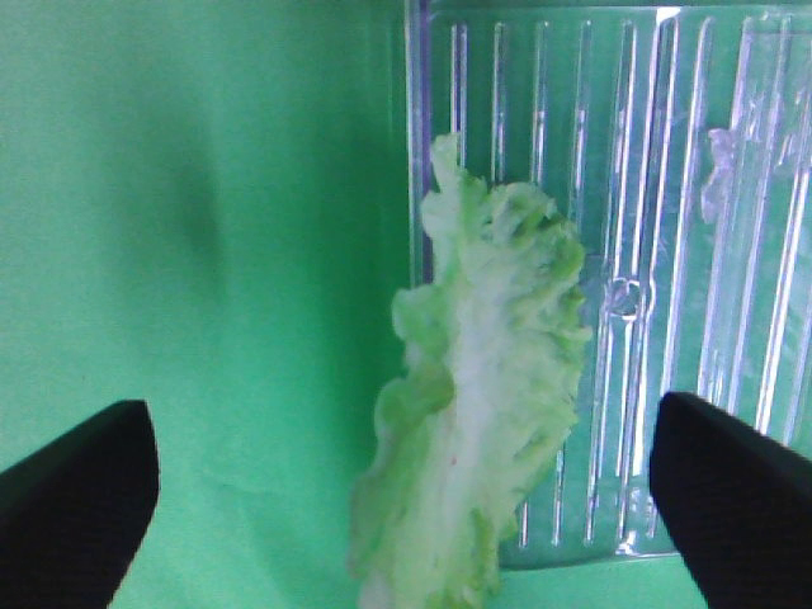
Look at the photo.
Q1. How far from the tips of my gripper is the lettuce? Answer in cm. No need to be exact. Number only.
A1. 5

